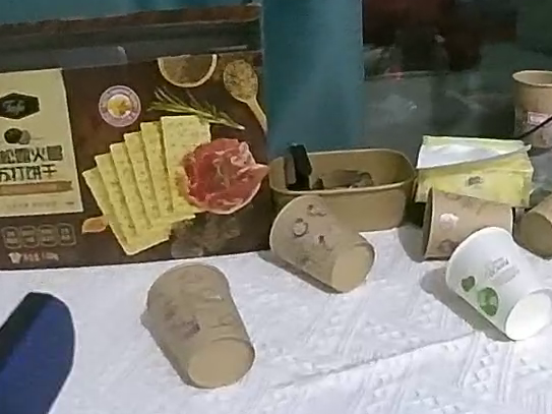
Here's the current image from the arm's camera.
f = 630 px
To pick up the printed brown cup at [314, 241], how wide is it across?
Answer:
roughly 2.5 in
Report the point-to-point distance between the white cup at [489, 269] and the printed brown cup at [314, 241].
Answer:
Estimated: 6.5 in.
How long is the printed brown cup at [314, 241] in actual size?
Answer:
It's about 4.1 in long.
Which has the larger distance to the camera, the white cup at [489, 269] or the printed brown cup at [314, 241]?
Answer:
Farther: the printed brown cup
